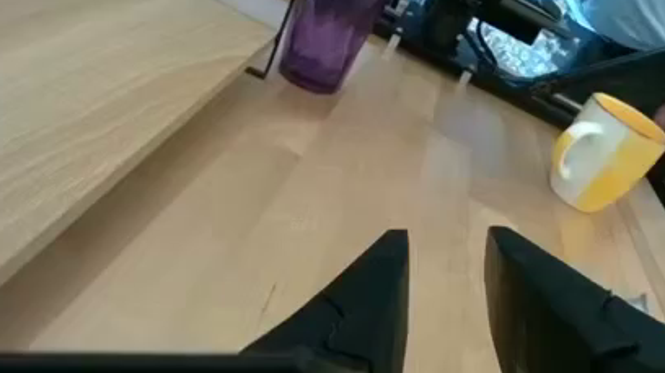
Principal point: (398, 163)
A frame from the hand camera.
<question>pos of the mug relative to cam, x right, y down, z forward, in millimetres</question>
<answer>(199, -14, 497)</answer>
